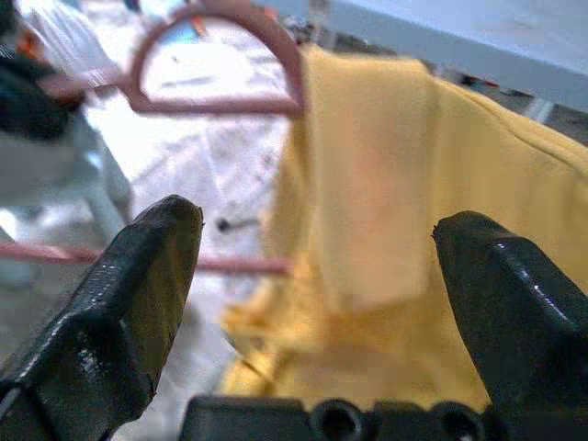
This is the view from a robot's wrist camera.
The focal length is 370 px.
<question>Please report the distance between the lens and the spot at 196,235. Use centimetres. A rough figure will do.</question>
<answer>around 10 centimetres</answer>
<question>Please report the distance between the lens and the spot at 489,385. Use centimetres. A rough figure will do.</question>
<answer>around 8 centimetres</answer>
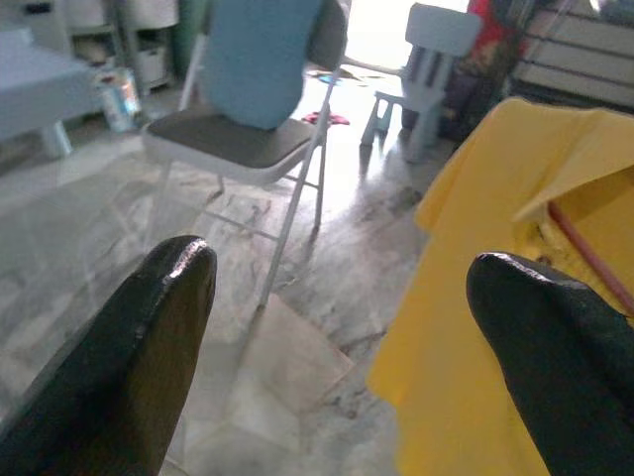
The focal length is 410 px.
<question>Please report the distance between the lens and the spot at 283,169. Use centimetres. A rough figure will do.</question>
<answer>around 95 centimetres</answer>
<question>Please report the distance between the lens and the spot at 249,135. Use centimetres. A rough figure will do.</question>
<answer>around 101 centimetres</answer>
